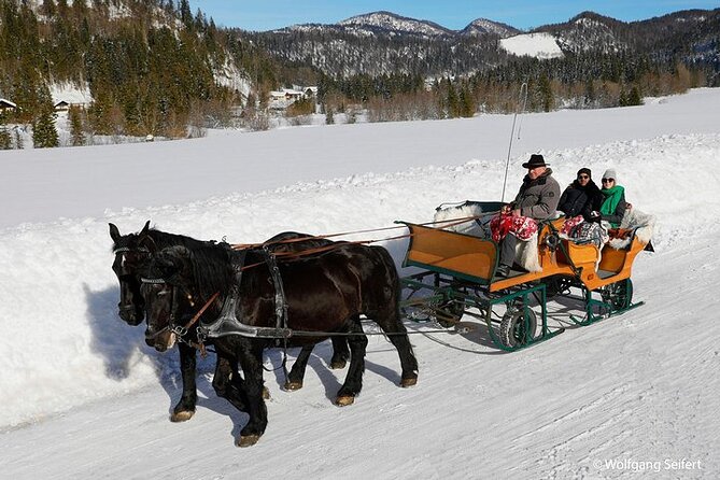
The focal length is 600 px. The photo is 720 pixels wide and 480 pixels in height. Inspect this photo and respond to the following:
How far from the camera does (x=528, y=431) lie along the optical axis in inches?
185

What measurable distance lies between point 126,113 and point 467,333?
74.1 m

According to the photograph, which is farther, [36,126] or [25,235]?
[36,126]

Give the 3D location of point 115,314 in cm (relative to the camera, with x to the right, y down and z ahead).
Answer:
(-270, 83, 663)

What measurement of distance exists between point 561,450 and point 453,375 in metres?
1.66

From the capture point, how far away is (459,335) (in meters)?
7.17

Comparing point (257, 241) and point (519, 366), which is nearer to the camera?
point (519, 366)

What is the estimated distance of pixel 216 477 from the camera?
14.0 feet

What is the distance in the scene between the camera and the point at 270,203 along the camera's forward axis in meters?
10.1

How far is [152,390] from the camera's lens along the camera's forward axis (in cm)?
588

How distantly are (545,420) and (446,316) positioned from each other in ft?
8.12

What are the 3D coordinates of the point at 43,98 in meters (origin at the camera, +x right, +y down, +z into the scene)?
(-37.40, -16.73, 71.00)

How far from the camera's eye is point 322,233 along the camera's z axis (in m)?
9.77

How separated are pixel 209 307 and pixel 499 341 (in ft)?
11.5

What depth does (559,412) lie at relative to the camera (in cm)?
499

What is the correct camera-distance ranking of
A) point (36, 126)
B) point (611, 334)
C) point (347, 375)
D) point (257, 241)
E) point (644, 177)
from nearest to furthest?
1. point (347, 375)
2. point (611, 334)
3. point (257, 241)
4. point (644, 177)
5. point (36, 126)

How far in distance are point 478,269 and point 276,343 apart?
2.57 m

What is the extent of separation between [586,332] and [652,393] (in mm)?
1829

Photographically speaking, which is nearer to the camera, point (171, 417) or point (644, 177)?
point (171, 417)

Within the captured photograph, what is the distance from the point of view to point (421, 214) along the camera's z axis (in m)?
11.1

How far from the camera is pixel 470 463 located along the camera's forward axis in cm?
430

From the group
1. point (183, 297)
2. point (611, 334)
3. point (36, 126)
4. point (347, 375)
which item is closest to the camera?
point (183, 297)

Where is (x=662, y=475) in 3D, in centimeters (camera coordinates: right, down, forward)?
(204, 158, 404)
